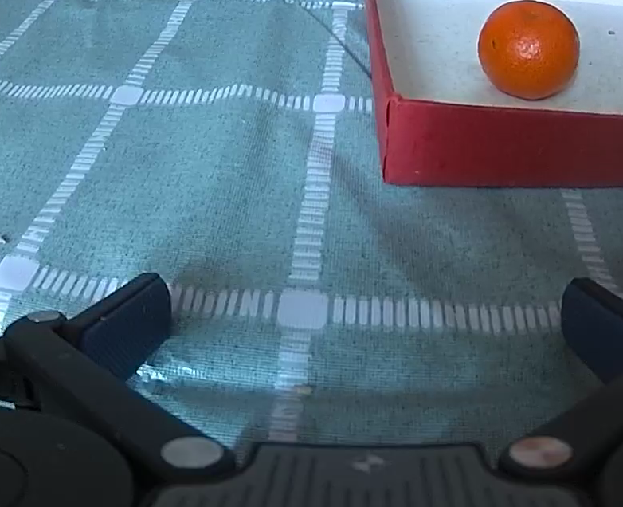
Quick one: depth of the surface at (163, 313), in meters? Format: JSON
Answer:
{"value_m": 0.144}
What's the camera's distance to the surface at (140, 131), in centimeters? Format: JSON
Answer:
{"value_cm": 22.0}
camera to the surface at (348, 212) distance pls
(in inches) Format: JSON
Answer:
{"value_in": 7.4}
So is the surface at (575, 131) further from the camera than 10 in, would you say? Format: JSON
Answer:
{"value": false}
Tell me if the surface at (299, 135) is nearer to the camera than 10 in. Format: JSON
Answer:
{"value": true}
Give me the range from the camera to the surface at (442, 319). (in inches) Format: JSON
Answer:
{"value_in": 6.2}
